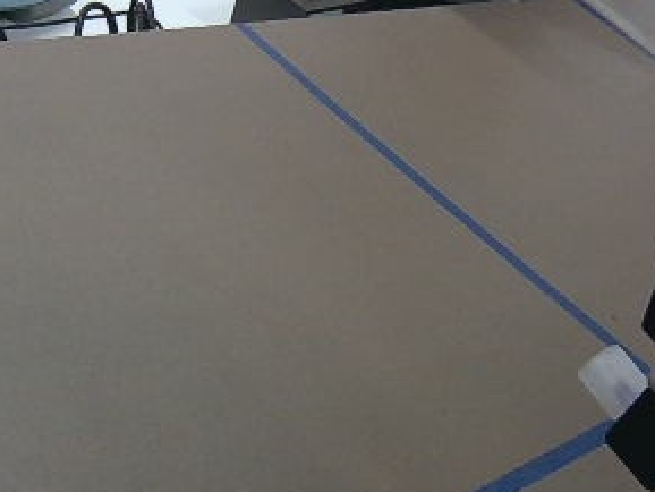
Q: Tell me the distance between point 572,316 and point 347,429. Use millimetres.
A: 188 millimeters
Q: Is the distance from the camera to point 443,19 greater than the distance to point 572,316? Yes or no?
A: Yes
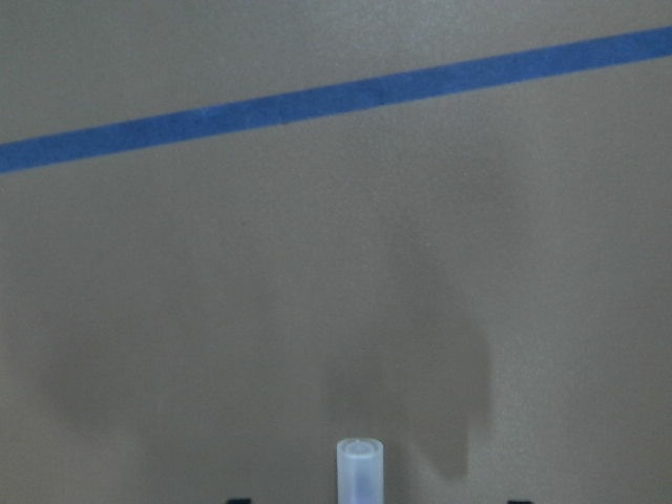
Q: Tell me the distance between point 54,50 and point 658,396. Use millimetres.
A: 243 millimeters
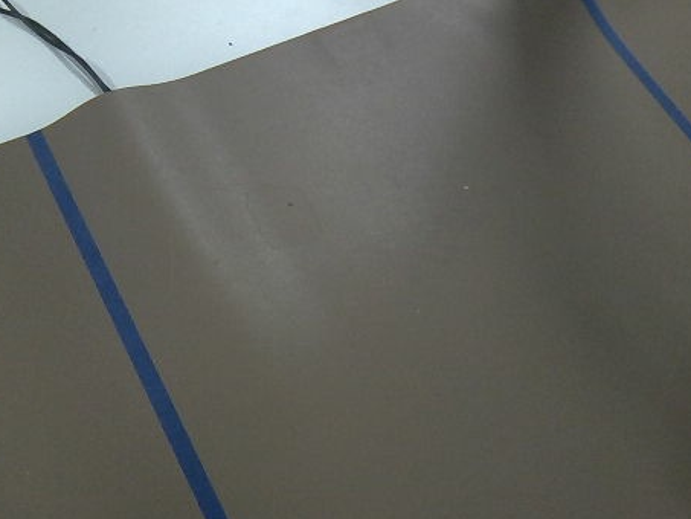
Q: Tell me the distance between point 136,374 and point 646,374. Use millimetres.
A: 295 millimeters
